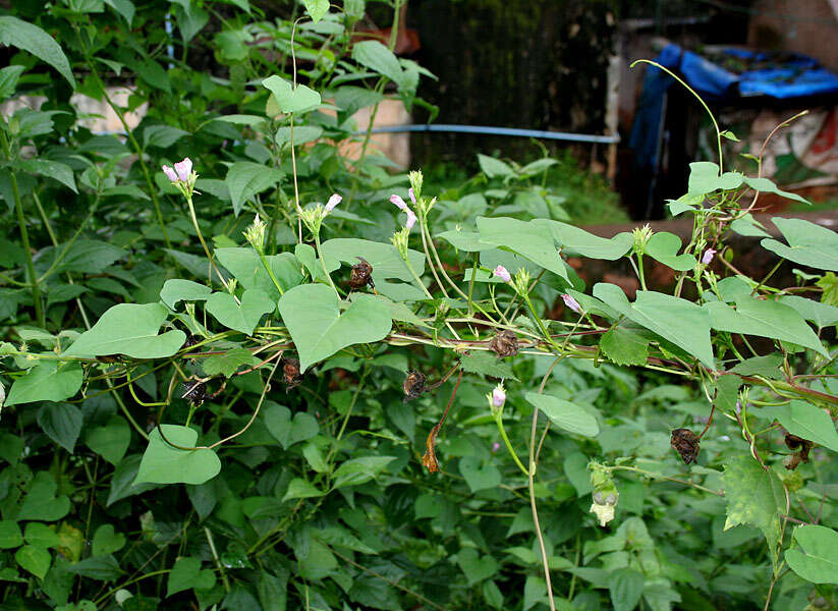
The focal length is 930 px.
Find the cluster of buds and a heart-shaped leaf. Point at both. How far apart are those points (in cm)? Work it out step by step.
Cluster of buds: at (603, 493), depth ≈ 59.9 cm
Heart-shaped leaf: at (129, 334), depth ≈ 52.4 cm
Difference in the image plane ≈ 30.0 cm
Depth difference = 59.9 − 52.4 = 7.5 cm
Distance = √(difference in the image plane² + depth difference²) = √(30.0² + 7.5²) = 30.9 cm
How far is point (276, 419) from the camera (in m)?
0.764
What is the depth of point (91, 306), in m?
0.818
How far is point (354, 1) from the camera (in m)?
0.787
